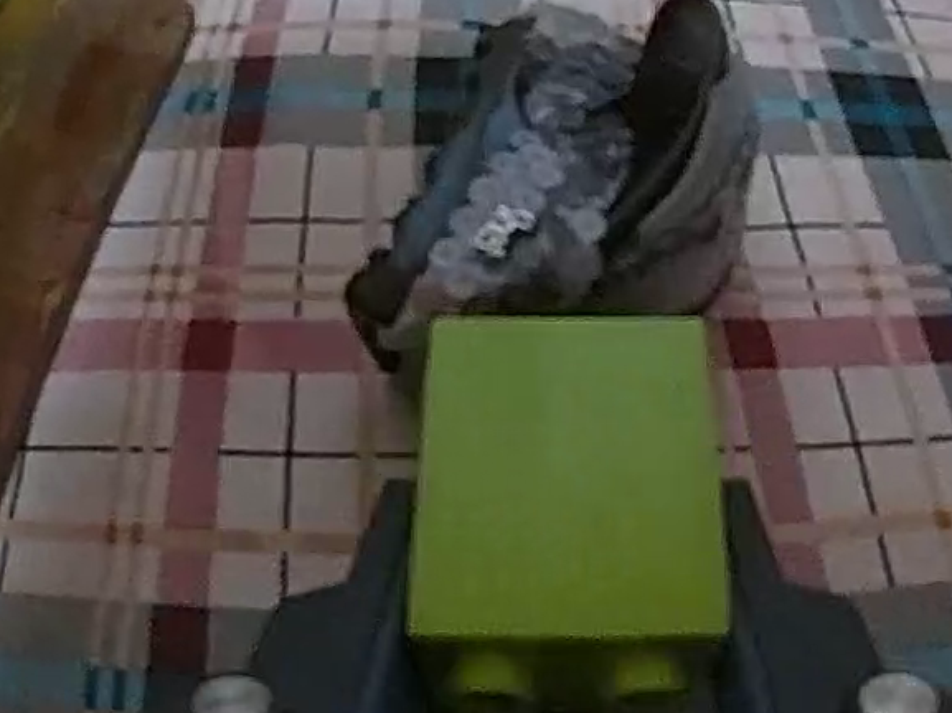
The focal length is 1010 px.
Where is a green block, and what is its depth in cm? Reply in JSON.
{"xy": [570, 570], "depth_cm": 9.4}
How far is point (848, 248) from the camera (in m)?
0.171
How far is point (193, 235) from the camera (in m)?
0.157
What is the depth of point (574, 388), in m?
0.107
